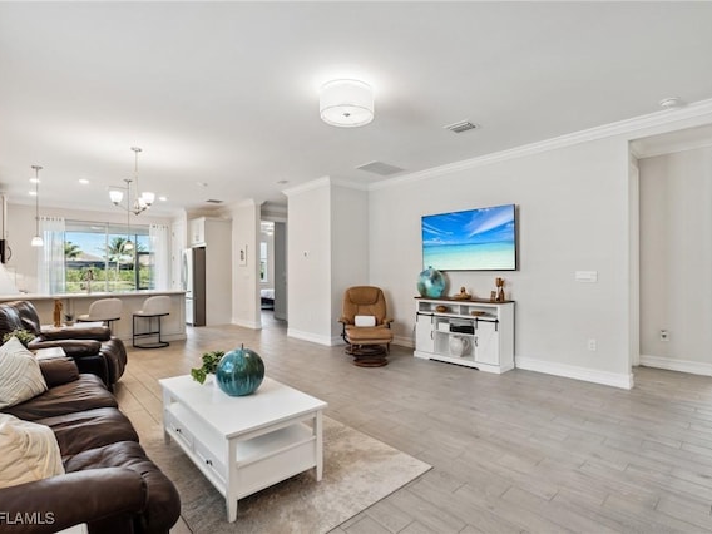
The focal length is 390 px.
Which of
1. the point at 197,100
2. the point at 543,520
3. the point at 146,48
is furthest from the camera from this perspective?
the point at 197,100

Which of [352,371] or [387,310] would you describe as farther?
[387,310]

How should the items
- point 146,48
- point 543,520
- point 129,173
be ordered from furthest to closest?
point 129,173
point 146,48
point 543,520

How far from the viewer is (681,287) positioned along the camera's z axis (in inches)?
171

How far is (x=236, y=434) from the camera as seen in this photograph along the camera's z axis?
1.87 meters

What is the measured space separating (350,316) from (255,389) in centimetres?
326

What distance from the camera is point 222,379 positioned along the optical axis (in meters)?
2.37

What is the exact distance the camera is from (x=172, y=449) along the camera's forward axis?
8.77ft

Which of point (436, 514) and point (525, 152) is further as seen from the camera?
point (525, 152)

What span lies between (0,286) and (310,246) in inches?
166

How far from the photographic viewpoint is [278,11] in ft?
7.21

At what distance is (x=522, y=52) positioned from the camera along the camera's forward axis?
8.42 feet

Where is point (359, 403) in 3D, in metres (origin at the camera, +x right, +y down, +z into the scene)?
(0.03, 1.24, 3.52)

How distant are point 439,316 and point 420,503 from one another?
3264mm

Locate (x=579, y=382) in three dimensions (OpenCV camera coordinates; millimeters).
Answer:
(2377, 1230, 4016)

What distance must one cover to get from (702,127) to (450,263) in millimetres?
2930

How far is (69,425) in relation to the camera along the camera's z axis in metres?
2.08

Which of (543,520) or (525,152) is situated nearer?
(543,520)

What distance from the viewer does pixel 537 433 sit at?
9.27ft

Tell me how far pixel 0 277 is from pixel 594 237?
204 inches

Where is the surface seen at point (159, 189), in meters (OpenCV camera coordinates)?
(-3.50, -1.38, 7.06)

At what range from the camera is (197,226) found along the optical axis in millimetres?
8913

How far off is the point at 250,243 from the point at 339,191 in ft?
9.47
